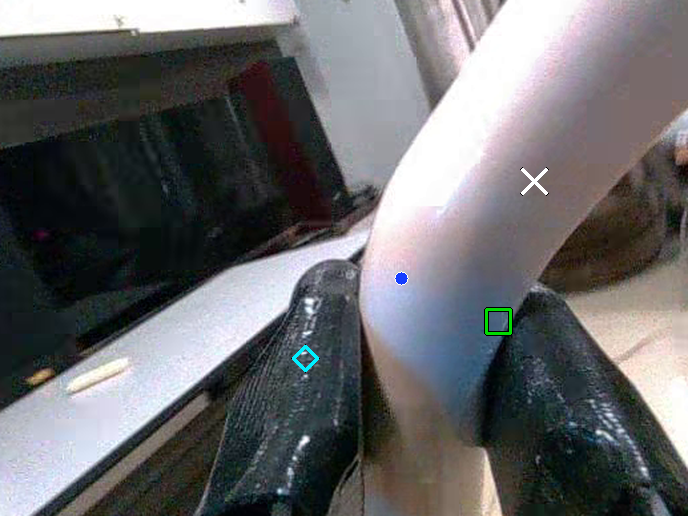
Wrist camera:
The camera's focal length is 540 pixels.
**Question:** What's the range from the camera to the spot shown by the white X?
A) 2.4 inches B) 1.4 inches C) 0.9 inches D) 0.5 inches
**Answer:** A) 2.4 inches

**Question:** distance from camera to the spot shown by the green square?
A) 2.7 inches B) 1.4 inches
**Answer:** A) 2.7 inches

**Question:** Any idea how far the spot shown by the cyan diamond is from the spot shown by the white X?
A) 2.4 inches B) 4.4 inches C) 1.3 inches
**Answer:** C) 1.3 inches

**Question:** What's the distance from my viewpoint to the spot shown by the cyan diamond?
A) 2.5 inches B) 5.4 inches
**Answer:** A) 2.5 inches

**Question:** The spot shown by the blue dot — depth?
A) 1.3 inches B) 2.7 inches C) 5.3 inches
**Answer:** B) 2.7 inches

